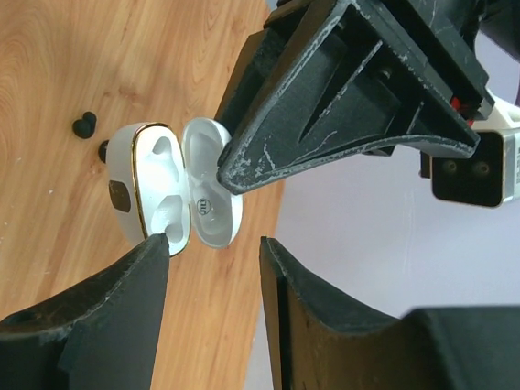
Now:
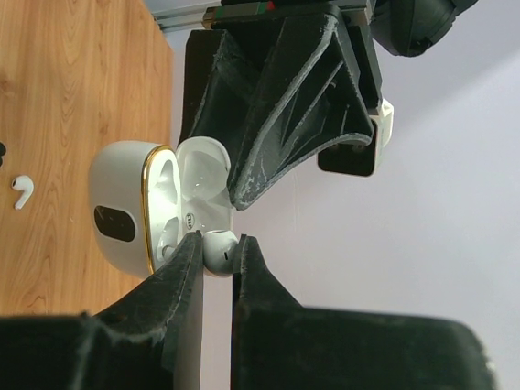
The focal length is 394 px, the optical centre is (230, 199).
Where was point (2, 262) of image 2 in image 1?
[105, 243]
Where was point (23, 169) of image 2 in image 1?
hidden
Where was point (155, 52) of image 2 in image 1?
hidden
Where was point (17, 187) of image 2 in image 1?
hidden
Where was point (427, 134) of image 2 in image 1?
out of view
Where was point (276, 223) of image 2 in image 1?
[384, 261]
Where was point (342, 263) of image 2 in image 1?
hidden
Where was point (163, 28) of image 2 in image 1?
hidden
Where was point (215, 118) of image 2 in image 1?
moved
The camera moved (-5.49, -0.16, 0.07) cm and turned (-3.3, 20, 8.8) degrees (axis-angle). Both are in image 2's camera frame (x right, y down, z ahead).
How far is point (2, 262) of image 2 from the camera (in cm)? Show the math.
In image 1: (105, 243)
Lens distortion: small
With the camera's turn undone = (105, 243) rotated by (3.3, -20, -8.8) degrees = (-62, 260)
Disparity in x = -62 - 2 = -64 px
Pixels from centre = -62 - 230 = -292 px
Depth = (focal length * move right - pixels from centre * move ahead) / disparity = (394 * (-5.49) - (-292) * 0.07) / (-64) = (-2163.06 - (-20.44)) / (-64) = -2142.62 / (-64) = 33.5 cm
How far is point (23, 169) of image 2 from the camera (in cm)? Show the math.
In image 1: hidden, so can't triangulate
Depth by eye ~ 37.5 cm
